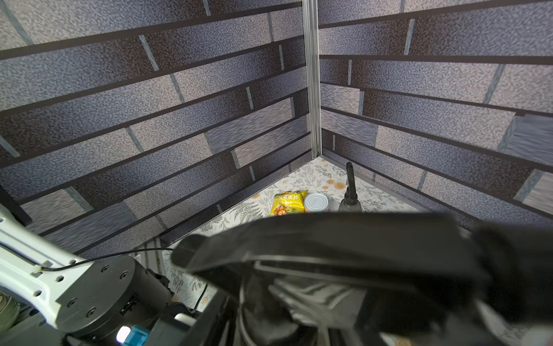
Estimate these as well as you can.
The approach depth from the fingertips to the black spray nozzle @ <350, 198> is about 33 cm.
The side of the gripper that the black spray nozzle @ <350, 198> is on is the right.
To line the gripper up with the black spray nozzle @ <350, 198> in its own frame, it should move 17 cm to the right and 16 cm down.
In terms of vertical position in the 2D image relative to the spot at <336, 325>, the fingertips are further up.
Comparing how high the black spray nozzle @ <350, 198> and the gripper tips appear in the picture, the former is higher.
